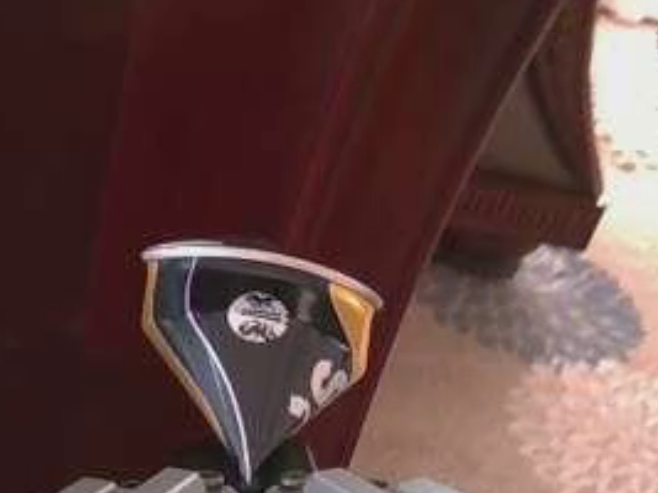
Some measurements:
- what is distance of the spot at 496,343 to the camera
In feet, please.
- 4.5 feet.
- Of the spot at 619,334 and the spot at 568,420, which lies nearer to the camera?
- The spot at 568,420.
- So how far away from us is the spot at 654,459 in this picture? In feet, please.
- 4.1 feet.
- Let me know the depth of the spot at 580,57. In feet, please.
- 4.1 feet.
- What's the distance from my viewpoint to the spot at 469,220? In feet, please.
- 4.6 feet.
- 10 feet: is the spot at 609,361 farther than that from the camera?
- No.
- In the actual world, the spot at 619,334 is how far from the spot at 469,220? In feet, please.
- 1.0 feet.
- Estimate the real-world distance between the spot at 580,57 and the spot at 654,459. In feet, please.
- 1.6 feet.
